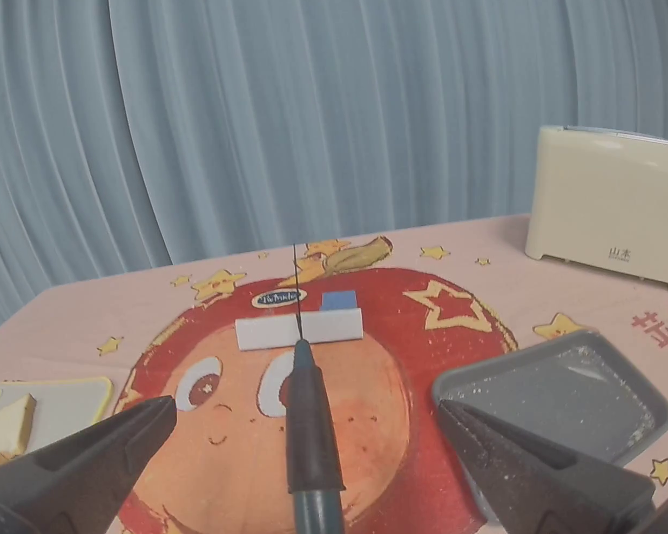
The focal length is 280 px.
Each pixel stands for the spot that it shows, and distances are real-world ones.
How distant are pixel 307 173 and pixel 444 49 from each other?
589 mm

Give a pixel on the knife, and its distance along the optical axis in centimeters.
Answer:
(314,457), 10.9 centimeters

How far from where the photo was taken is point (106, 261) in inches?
39.28

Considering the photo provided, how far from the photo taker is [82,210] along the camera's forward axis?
2.918ft

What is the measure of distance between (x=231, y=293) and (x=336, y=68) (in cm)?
74.4

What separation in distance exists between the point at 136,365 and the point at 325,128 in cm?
80.0

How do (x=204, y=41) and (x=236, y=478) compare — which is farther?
(x=204, y=41)

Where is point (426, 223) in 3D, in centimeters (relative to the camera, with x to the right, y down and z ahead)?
(32.6, -15.3, 97.1)

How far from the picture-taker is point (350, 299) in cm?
31.0

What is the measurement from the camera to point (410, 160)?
0.872 metres

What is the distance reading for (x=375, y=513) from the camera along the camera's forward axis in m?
0.121

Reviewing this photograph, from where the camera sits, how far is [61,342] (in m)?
0.286

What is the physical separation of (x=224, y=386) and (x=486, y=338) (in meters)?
0.225

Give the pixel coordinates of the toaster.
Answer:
(621, 208)

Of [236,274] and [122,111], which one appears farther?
[122,111]

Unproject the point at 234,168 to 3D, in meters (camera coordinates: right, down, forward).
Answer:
(-0.338, -0.340, 0.896)

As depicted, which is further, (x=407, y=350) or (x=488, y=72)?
(x=488, y=72)

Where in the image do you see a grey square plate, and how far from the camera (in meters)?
[552, 394], 0.156 meters

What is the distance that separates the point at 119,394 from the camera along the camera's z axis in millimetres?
206

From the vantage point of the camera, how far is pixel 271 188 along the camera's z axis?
88.9 centimetres
